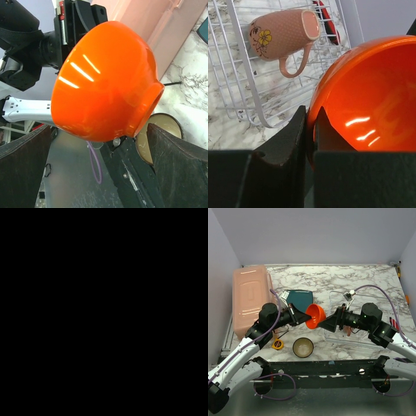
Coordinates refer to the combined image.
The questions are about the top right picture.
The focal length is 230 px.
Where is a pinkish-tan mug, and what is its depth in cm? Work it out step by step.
Pixel: (282, 33)
Edge pixels: (252, 21), (309, 49)
Span in pixels = √((309 − 252)² + (49 − 21)²) = 64 px
Real span ≈ 10.7 cm
Distance = focal length × real span / span in pixels = 230 × 10.7 / 64 = 38.5 cm
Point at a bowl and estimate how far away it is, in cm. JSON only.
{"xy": [402, 96], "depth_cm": 17.7}
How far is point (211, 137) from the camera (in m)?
0.337
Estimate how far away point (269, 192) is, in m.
0.049
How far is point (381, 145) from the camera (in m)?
0.181
